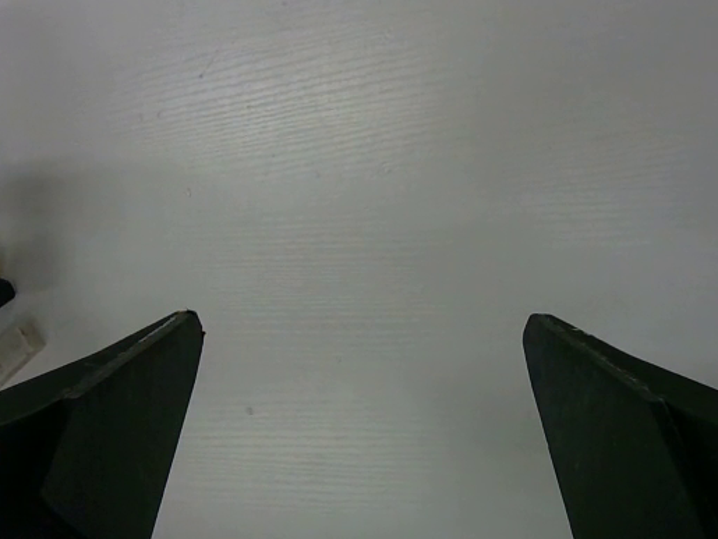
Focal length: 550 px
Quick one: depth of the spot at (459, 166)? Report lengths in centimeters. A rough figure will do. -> About 27 centimeters.
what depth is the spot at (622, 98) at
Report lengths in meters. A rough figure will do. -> Roughly 0.25 meters.
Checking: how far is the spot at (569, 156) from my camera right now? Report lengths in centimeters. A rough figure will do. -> 26 centimeters, roughly.
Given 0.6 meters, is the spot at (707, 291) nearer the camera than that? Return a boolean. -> True
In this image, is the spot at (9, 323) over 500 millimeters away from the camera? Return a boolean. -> False
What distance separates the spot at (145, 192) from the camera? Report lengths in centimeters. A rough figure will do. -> Close to 33 centimeters.
